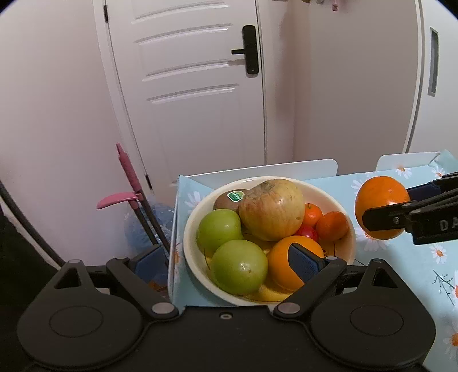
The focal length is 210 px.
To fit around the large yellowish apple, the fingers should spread 7 centimeters.
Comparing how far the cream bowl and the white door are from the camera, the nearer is the cream bowl.
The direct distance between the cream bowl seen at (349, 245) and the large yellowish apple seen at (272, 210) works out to 10 centimeters.
